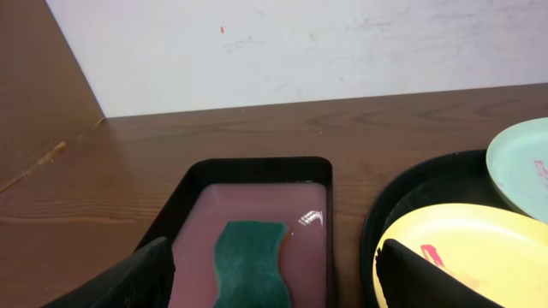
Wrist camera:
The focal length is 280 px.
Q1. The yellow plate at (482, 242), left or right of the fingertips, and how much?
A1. 19.4 cm to the right

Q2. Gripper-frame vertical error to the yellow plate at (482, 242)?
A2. 11.5 cm down

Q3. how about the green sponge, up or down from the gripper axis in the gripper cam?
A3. down

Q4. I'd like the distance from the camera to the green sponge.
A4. 23.0 cm

